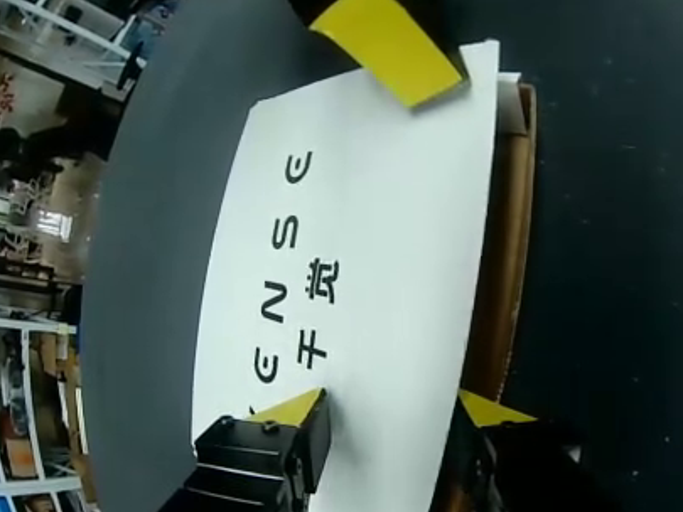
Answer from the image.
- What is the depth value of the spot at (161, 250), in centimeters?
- Maybe 30.7 cm.
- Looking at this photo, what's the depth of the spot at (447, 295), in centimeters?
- The spot at (447, 295) sits about 9.7 cm away.
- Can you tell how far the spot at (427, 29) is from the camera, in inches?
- I'd say 3.2 in.
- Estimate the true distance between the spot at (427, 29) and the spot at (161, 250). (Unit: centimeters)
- Around 30.3 cm, point to point.
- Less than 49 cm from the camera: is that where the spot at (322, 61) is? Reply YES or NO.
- YES
